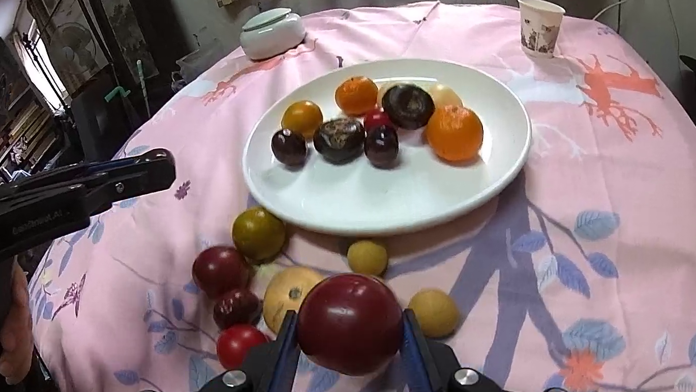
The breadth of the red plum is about 1.5 in.
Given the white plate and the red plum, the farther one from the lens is the white plate.
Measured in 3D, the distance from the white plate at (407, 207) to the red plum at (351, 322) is 5.4 in.
